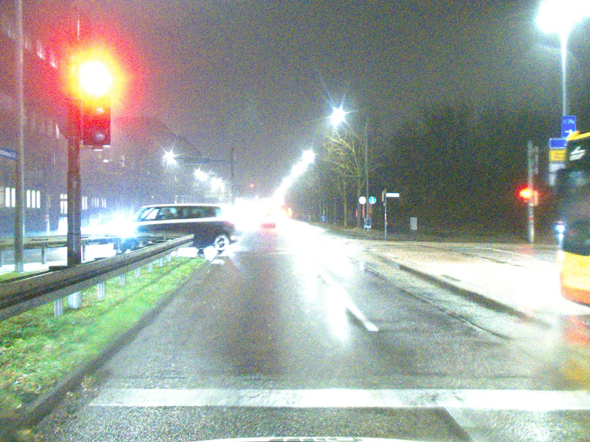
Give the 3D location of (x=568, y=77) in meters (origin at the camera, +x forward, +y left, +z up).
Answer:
(25.91, -11.81, 5.90)

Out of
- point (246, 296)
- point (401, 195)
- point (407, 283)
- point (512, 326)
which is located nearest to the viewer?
point (512, 326)

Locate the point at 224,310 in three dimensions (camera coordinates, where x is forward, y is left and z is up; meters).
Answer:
(9.95, 1.19, -1.42)

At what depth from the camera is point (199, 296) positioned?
11.4 meters

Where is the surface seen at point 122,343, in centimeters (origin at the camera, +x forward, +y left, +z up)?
(675, 197, -133)

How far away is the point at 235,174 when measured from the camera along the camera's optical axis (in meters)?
45.4

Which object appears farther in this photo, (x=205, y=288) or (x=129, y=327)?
(x=205, y=288)

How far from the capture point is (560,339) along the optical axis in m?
7.72

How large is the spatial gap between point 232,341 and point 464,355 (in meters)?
2.83

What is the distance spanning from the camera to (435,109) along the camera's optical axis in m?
78.6

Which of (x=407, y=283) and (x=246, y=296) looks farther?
(x=407, y=283)

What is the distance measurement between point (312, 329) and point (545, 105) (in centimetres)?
2177

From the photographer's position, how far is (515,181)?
56.9 meters

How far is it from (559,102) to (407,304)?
1929cm

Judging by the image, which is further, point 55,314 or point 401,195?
point 401,195

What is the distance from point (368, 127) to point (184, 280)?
1774 inches

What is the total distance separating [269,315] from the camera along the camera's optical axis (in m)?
9.49

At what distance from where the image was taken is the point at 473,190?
6087cm

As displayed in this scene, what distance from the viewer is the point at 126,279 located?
10.8 meters

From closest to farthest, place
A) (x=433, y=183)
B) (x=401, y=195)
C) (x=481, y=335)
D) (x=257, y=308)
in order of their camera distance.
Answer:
(x=481, y=335) → (x=257, y=308) → (x=401, y=195) → (x=433, y=183)

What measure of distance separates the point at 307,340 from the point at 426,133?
214 ft

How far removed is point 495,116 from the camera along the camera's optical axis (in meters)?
54.6

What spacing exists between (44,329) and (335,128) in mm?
51166
